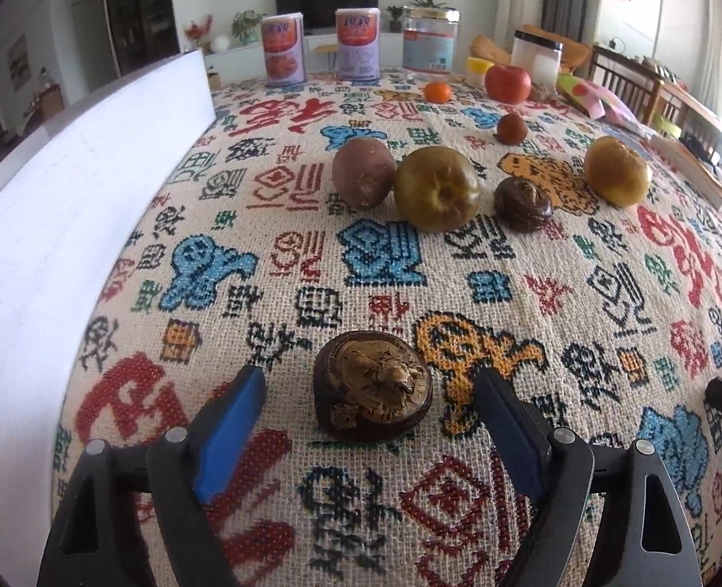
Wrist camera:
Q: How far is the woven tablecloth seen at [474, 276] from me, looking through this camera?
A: I'd say 155mm.
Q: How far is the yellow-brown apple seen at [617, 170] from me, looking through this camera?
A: I'd say 174mm.
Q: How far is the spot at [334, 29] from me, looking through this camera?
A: I'd say 1988mm.
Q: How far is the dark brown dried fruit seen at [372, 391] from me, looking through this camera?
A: I'd say 94mm.
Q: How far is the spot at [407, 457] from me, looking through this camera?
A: I'd say 103mm.
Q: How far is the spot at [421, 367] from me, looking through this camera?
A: I'd say 106mm.
